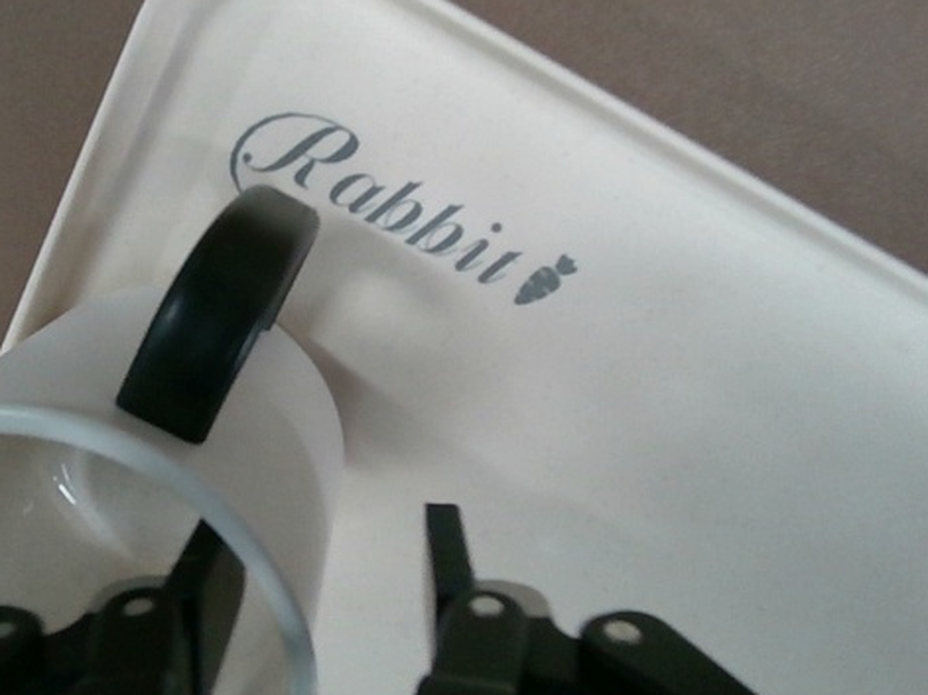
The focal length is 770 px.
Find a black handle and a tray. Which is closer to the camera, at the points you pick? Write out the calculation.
Black handle: at (221, 312), depth ≈ 11.9 cm
Tray: at (688, 394), depth ≈ 19.2 cm
Compare the depths: 11.9 < 19.2
Closer: black handle
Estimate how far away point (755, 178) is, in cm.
17.9
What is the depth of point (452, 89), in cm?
17.6
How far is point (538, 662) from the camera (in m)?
0.110
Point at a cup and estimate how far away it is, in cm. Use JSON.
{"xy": [58, 542], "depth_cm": 20.4}
